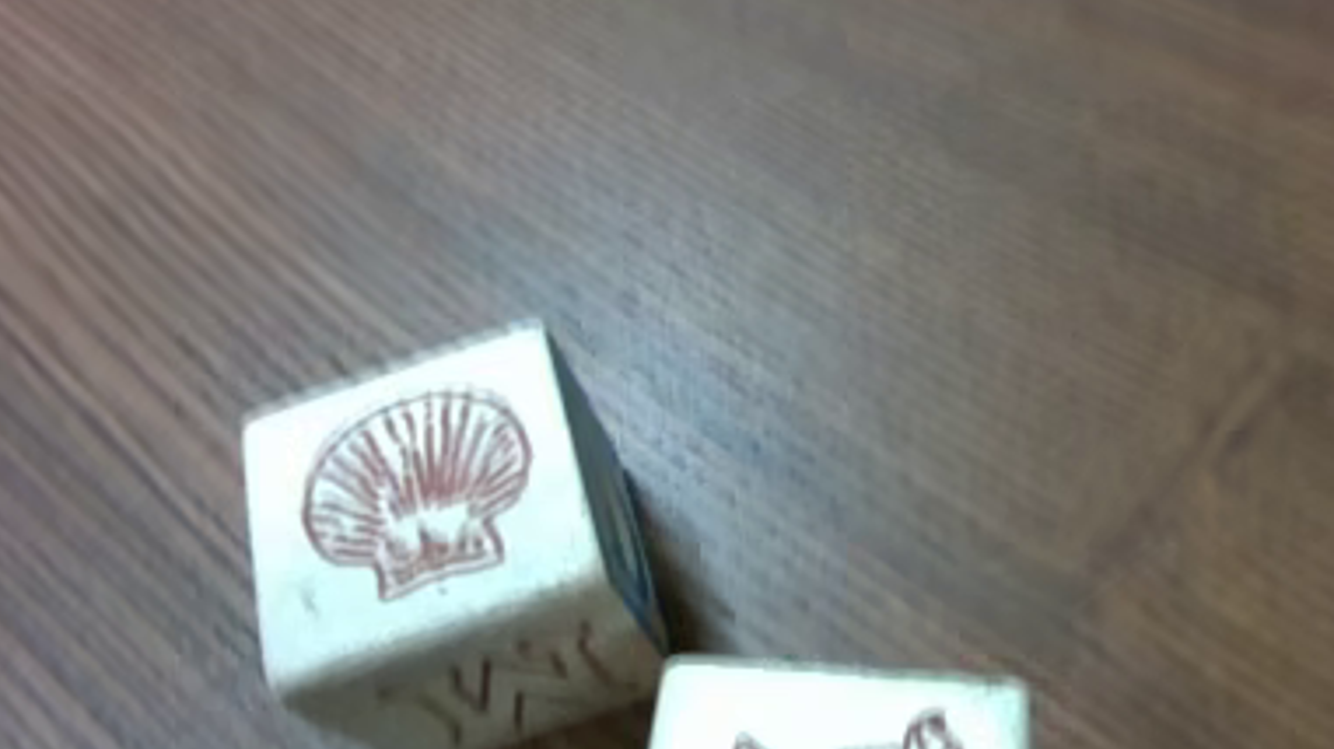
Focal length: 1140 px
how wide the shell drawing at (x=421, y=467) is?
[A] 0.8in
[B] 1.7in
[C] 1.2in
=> [A]
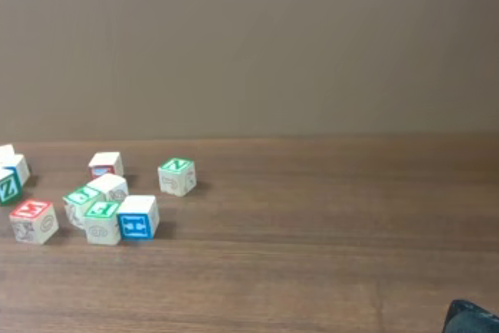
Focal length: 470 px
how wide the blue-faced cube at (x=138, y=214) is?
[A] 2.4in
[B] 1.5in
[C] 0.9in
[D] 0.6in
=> [B]
